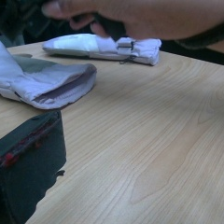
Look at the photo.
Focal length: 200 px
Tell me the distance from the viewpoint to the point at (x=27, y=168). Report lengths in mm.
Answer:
69 mm
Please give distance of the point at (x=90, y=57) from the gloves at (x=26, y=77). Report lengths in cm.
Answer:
17.6 cm
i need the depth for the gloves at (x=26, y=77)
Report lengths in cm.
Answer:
28.4 cm
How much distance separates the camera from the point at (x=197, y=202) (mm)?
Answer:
140 mm
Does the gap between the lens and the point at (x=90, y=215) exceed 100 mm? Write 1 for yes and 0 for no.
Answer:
1
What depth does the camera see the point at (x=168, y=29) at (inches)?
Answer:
8.3 in
